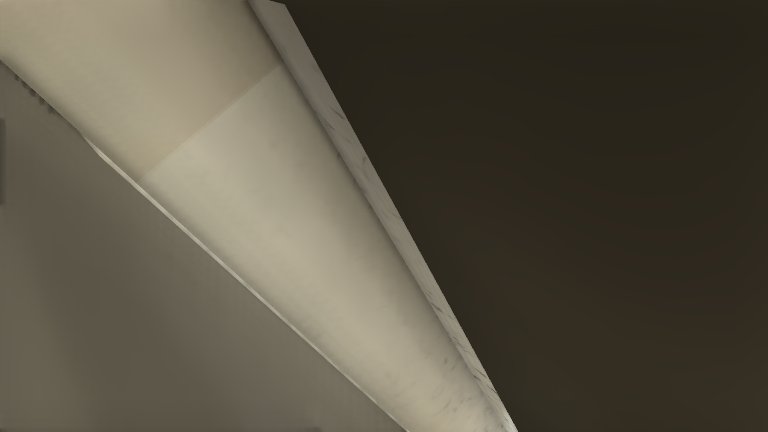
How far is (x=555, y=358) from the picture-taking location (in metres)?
0.38

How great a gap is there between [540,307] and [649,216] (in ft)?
0.52

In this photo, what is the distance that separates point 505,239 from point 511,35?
14.6 cm

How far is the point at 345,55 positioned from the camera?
0.847 feet

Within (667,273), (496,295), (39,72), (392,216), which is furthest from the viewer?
(392,216)

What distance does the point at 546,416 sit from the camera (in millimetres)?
575

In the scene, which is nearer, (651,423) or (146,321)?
(146,321)

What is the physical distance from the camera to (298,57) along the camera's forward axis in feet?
1.01

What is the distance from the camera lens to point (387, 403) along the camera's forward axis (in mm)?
608

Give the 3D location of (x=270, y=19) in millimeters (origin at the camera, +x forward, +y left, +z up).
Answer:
(295, 66, 115)

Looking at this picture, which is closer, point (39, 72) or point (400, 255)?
point (39, 72)

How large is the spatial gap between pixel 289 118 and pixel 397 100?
122 millimetres

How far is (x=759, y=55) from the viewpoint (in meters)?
0.11

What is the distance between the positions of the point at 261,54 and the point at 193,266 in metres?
0.20

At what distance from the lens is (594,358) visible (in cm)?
32.3

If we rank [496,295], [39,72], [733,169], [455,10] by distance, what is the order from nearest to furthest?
[733,169] < [455,10] < [39,72] < [496,295]

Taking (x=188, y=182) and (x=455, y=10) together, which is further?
(x=188, y=182)

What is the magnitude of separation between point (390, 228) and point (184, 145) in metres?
0.20

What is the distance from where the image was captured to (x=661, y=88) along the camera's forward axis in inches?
5.30

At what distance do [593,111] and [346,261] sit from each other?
1.044ft

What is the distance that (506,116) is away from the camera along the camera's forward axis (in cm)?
19.5

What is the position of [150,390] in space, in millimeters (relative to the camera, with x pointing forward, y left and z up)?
(43, 20, -15)

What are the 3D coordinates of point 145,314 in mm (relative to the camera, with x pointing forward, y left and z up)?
(62, 30, -12)
